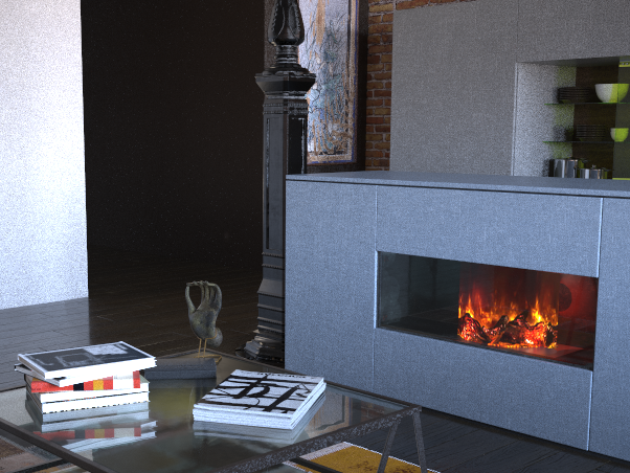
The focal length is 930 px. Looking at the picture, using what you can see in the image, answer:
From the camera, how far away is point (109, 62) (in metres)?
7.89

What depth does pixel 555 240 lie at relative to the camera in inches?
119

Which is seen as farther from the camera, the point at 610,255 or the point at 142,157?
the point at 142,157

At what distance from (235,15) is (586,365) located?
4483mm

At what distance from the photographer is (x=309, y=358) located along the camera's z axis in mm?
3826

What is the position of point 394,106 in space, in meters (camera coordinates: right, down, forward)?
(0.53, -0.87, 6.34)

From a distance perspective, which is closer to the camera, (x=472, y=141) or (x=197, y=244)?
(x=472, y=141)

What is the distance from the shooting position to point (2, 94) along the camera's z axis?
514cm

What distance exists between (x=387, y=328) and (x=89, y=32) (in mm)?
5466

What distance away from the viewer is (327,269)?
3720 mm

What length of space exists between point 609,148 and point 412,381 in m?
3.21

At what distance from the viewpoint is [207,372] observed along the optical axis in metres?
2.30

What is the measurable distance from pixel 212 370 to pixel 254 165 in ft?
14.8

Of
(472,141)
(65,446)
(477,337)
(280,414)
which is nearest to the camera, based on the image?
(65,446)

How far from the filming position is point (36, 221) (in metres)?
5.36

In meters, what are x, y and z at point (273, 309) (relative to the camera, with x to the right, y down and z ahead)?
(-0.19, 0.33, 4.17)

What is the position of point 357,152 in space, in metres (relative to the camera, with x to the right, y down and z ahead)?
(0.33, -0.66, 7.39)

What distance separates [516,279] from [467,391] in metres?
0.45

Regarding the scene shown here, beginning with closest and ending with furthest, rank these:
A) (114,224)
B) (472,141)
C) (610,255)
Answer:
(610,255) < (472,141) < (114,224)

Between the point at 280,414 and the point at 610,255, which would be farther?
the point at 610,255

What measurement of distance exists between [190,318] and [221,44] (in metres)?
4.71

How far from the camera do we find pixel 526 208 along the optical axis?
3.09 metres

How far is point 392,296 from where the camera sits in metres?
3.52
